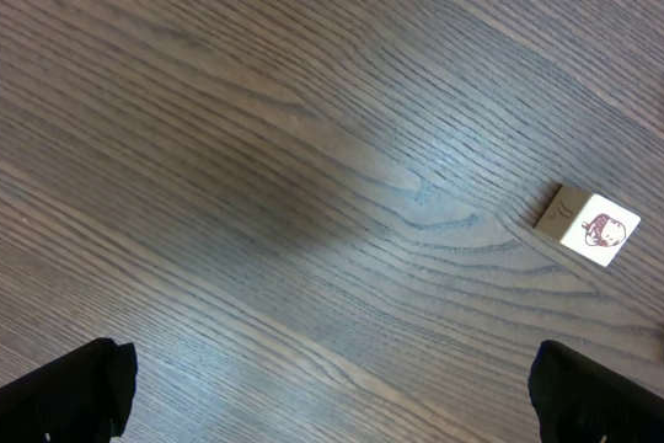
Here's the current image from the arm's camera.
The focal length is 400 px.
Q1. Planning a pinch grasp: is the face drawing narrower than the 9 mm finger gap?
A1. No.

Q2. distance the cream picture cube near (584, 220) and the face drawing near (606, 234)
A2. 14 mm.

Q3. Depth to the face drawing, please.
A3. 206 mm.

